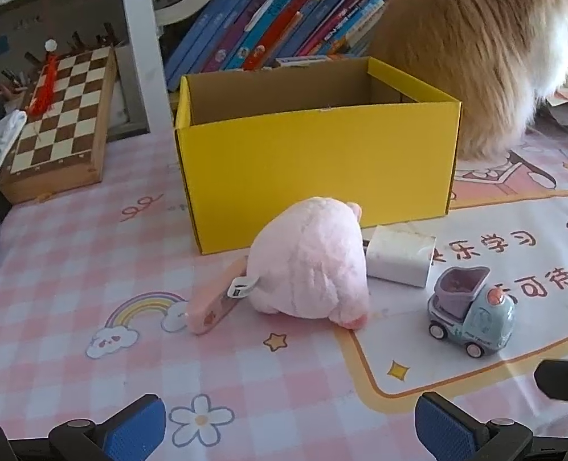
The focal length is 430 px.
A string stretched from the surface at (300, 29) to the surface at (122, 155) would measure 37.0cm.
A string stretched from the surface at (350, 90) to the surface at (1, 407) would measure 49.9cm.
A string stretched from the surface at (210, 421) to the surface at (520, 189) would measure 41.5cm.
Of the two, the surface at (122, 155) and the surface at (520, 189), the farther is the surface at (122, 155).
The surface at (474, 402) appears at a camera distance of 22.4cm.
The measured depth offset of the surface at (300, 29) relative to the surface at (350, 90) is 17.6cm.
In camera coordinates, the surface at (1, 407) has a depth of 23.6cm.
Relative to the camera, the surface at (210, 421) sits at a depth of 22.8cm.
